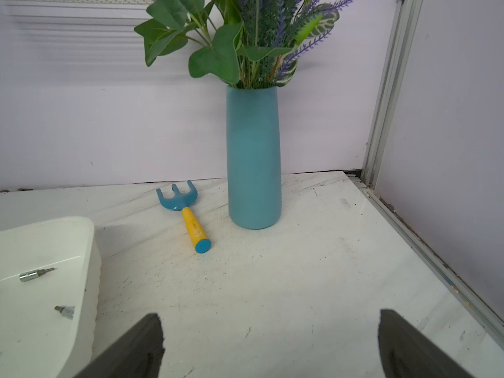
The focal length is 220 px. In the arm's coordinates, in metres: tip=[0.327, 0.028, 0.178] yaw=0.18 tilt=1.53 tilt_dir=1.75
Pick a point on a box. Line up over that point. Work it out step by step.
Box: pixel (90, 277)
Where the gripper would land: below the image
Offset right in the image: about -0.201 m
Offset up in the image: about 0.119 m
Image right, in the arm's axes = (cos(yaw), sin(yaw)) = (cos(0.18), sin(0.18)) = (0.984, 0.179)
Image up, in the arm's axes = (-sin(yaw), cos(yaw)) = (-0.179, 0.984)
Move = offset right * image right + offset up * image up = -0.201 * (0.984, 0.179) + 0.119 * (-0.179, 0.984) = (-0.219, 0.081) m
Goal = tip + move = (0.327, 0.028) + (-0.219, 0.081) = (0.108, 0.109) m
Distance to move = sqrt((-0.219)^2 + 0.081^2) = 0.233 m
Lined up to begin with (within 0.02 m)? 0.233 >= 0.02, so no
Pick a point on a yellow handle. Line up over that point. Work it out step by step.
Yellow handle: pixel (190, 222)
Where the gripper would land: below the image
Offset right in the image: about -0.132 m
Offset up in the image: about 0.250 m
Image right, in the arm's axes = (cos(yaw), sin(yaw)) = (cos(0.18), sin(0.18)) = (0.984, 0.179)
Image up, in the arm's axes = (-sin(yaw), cos(yaw)) = (-0.179, 0.984)
Move = offset right * image right + offset up * image up = -0.132 * (0.984, 0.179) + 0.250 * (-0.179, 0.984) = (-0.175, 0.222) m
Goal = tip + move = (0.327, 0.028) + (-0.175, 0.222) = (0.152, 0.250) m
Distance to move = sqrt((-0.175)^2 + 0.222^2) = 0.283 m
Lined up to begin with (within 0.02 m)? 0.283 >= 0.02, so no
